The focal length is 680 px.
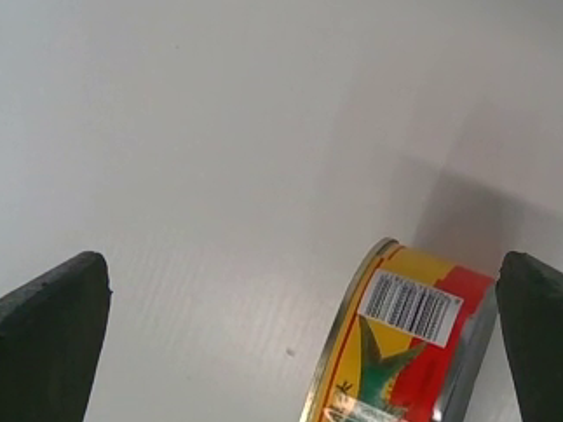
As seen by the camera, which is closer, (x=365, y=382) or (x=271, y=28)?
(x=365, y=382)

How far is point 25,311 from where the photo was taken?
0.363 ft

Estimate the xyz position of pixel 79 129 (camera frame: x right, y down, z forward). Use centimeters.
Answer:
(-10.8, -4.4, 36.8)

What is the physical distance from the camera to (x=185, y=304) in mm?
343

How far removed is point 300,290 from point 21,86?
0.20 metres

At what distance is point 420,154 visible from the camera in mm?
280

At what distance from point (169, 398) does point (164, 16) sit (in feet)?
0.63

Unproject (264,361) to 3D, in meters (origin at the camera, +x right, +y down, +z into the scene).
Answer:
(-0.008, 0.071, 0.323)

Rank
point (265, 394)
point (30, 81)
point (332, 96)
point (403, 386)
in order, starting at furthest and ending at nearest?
point (30, 81)
point (265, 394)
point (332, 96)
point (403, 386)

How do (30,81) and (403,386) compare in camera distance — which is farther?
(30,81)

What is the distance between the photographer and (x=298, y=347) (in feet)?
1.03

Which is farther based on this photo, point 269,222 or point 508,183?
point 269,222

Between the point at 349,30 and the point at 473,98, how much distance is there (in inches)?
2.44

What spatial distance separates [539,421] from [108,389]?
0.955 ft

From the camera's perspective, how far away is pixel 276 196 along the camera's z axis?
1.029 ft

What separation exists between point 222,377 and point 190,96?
0.14 m

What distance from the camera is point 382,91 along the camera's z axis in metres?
0.29

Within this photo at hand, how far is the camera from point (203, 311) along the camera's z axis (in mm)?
338

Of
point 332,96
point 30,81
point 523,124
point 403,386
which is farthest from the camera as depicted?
point 30,81

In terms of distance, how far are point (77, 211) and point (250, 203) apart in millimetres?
108

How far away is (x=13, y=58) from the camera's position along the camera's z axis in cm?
38.7

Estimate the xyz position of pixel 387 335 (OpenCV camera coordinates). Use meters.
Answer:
(0.035, 0.041, 0.226)

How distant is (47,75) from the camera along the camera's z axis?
0.38 meters
